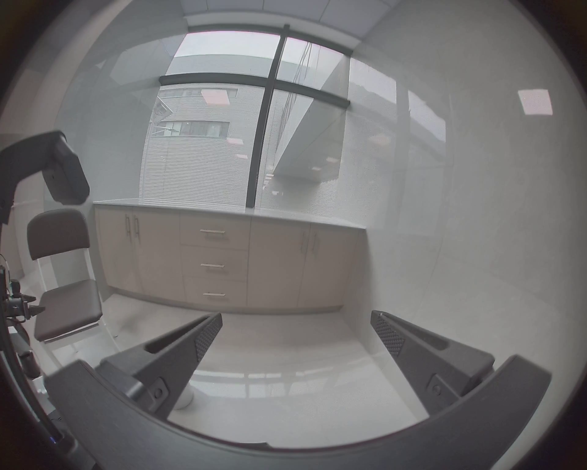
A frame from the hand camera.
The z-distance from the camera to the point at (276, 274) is 103 cm.
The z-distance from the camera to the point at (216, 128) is 114 cm.
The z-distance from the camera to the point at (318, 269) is 108 cm.
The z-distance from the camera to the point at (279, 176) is 135 cm.
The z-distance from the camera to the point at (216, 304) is 101 cm.
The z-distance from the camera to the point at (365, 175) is 106 cm.
